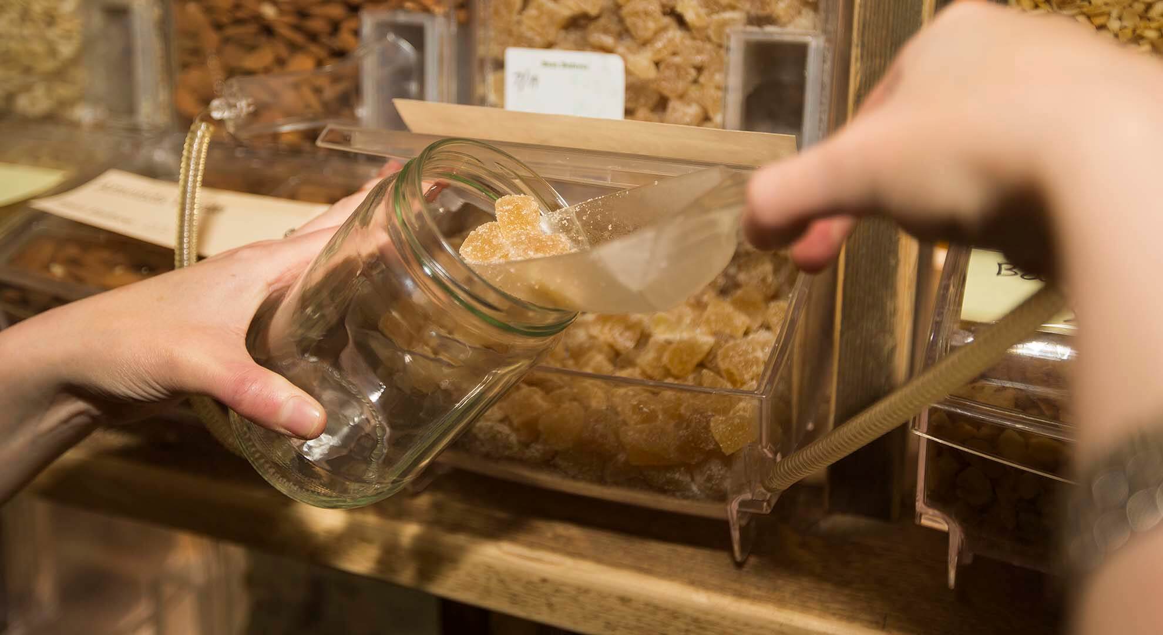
Q1. Straight-line distance, the paper price tag at (162,212) to the glass jar at (398,331)?
A1. 32.3 cm

Q2. How far apart are the cream colored paper at (598,134) and the clear plastic bin at (648,379) in real space, point to point?
A2. 12.4 cm

Q3. Taking depth into account, what's the distance between the point at (1150,293) and the point at (500,68)?
A3. 46.1 cm

Q4. In terms of distance to the camera, which is greater: the paper price tag at (162,212) or the clear plastic bin at (648,379)?
A4. The paper price tag

Q5. depth from camera for the glass jar at (398,331)
A5. 46.7 cm

Q6. Please tell me the depth of the cream colored paper at (598,134) as seen from the camera.
A6. 53.9 cm

Q7. Camera-to-point at (500,68) range?
A7. 68.2 cm

Q8. I want to know how far the point at (528,306) is from the point at (31,8).
A8. 69.5 cm

